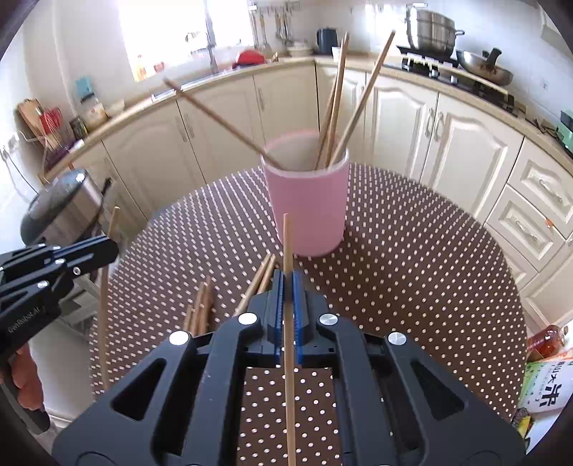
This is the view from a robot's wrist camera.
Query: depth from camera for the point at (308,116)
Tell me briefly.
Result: From the lens, the point at (308,116) is about 1341 millimeters away.
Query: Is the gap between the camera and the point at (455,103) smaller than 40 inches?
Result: yes
